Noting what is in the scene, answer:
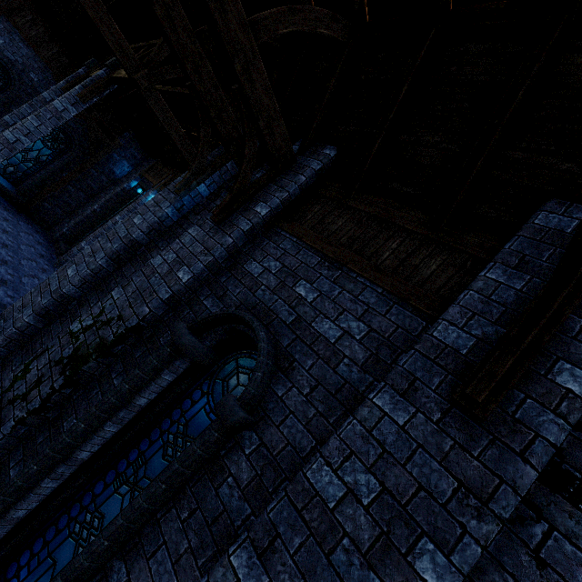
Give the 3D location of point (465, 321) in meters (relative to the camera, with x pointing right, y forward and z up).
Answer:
(1.44, 2.40, -0.25)

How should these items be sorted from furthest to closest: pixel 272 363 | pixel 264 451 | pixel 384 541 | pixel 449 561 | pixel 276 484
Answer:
pixel 272 363
pixel 264 451
pixel 276 484
pixel 384 541
pixel 449 561

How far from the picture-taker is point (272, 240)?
4305mm

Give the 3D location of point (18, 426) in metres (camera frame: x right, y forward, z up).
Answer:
(-3.39, 3.62, -1.69)

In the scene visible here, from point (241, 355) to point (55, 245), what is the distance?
54.5ft

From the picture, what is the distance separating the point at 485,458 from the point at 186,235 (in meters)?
4.48

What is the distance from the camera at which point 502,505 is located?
173 centimetres

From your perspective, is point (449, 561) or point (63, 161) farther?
point (63, 161)

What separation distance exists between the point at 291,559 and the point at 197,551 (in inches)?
37.6

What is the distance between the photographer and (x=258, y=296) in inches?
148

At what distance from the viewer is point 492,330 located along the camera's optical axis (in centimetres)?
229

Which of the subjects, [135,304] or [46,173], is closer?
[135,304]

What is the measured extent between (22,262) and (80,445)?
11366 mm

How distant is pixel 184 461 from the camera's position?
2572 mm

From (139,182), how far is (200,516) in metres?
17.2

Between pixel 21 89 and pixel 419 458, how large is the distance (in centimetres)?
2008

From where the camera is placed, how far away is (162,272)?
14.1 feet

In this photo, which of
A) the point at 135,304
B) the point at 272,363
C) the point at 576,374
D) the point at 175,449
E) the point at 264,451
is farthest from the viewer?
the point at 135,304

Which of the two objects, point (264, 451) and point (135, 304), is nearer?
point (264, 451)

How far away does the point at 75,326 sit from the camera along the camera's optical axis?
4270mm

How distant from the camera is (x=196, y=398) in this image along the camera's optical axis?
12.2ft

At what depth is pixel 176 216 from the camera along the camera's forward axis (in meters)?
5.64

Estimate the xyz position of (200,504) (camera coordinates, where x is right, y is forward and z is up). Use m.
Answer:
(-0.80, 2.57, -1.88)
